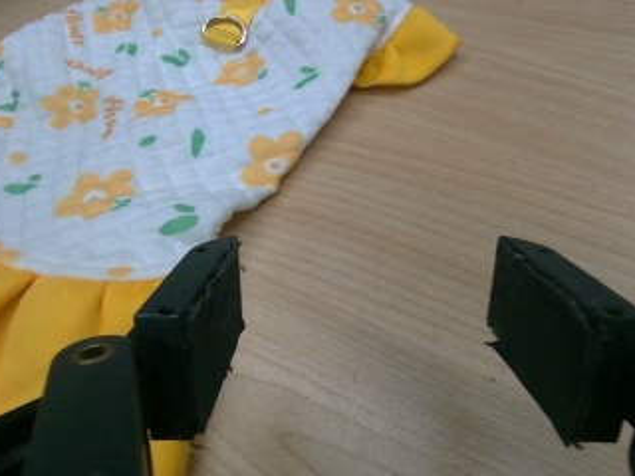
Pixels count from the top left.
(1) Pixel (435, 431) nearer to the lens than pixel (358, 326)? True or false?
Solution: True.
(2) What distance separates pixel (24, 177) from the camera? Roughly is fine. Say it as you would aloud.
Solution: Eighteen centimetres.
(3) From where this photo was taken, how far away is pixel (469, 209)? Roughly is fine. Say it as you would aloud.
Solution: Seventeen centimetres.
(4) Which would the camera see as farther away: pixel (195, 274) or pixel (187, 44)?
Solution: Pixel (187, 44).
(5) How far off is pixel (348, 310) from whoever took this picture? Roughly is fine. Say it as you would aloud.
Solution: Fourteen centimetres.
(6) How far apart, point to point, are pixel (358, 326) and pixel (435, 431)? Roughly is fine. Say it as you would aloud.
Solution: Four centimetres.
